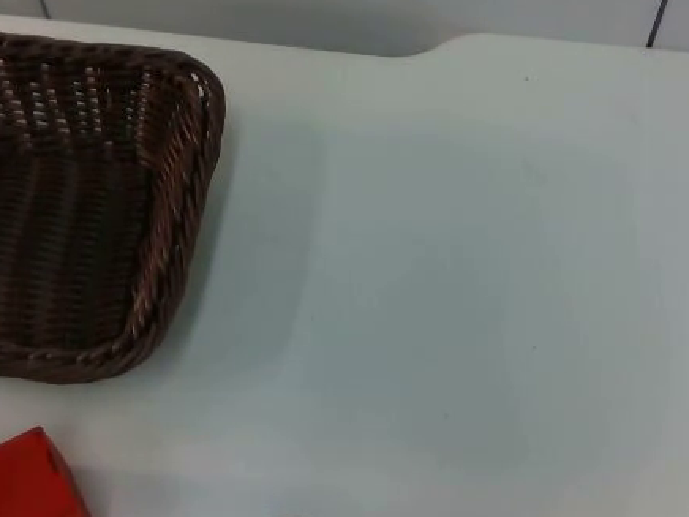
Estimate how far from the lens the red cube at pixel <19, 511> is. 40 centimeters.
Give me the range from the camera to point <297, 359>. 49 centimeters.
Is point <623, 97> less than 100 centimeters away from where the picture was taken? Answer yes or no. Yes.
